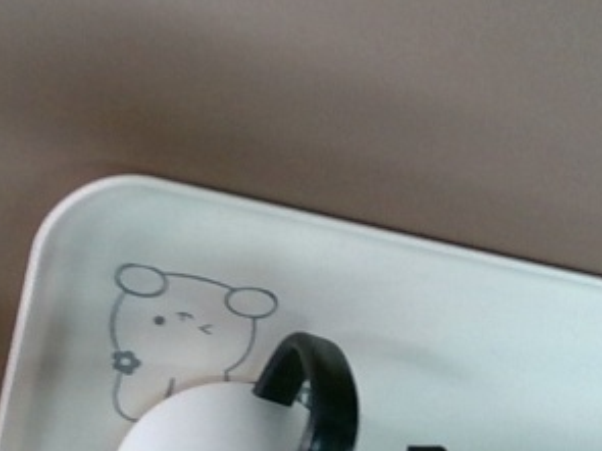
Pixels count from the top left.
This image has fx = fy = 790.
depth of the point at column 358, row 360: Around 31.1 cm.
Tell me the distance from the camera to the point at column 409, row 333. It's about 31.1 cm away.
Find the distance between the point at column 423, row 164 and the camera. Somewhere near 29.1 cm.
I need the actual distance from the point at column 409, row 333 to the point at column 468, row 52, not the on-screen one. About 10.8 cm, straight-line.
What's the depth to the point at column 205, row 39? That's 26.1 cm.
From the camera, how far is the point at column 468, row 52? 28.0 cm, roughly.
